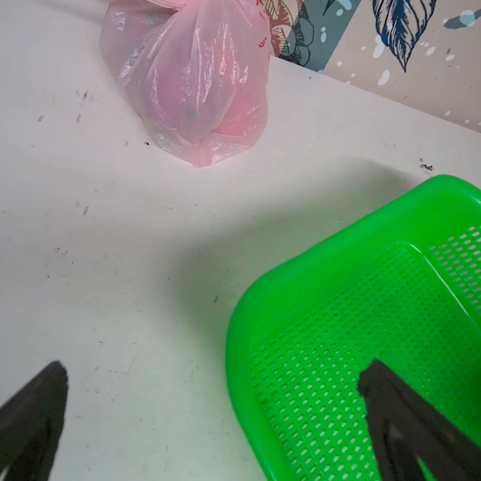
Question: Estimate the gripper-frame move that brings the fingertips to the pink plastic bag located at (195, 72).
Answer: 1.8 cm left / 5.7 cm up / 27.4 cm forward

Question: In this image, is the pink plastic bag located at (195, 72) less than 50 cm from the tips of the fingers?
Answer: yep

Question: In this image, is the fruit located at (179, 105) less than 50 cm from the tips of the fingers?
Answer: yep

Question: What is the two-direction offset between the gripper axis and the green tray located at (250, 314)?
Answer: 2.6 cm right / 7.5 cm down

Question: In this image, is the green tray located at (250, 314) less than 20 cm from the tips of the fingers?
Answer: yep

